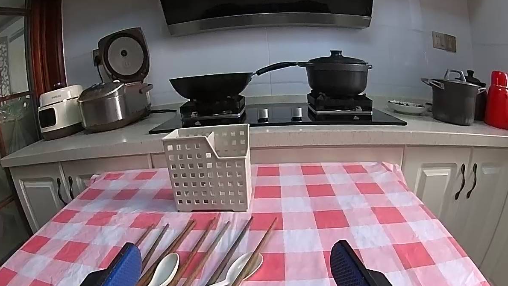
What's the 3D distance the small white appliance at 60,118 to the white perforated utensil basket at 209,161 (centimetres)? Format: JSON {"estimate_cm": 91}
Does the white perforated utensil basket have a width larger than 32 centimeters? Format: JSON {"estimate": false}
